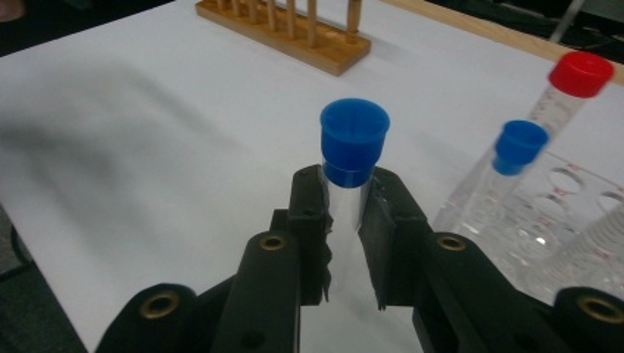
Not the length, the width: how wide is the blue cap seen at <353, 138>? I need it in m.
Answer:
0.012 meters
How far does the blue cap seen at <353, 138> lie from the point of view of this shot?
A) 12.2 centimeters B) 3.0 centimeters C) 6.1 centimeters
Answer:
C
